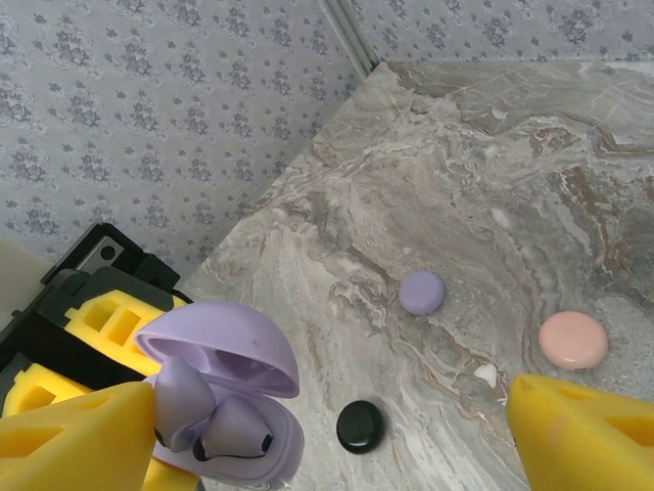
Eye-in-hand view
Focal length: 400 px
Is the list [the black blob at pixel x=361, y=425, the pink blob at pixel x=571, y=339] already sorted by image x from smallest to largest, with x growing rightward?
Yes.
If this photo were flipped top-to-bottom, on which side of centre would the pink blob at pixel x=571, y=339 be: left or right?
Right.
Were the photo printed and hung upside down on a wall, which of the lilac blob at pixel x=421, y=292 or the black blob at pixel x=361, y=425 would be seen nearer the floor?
The lilac blob.
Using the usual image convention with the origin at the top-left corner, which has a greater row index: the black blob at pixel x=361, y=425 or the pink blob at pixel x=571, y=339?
The black blob.
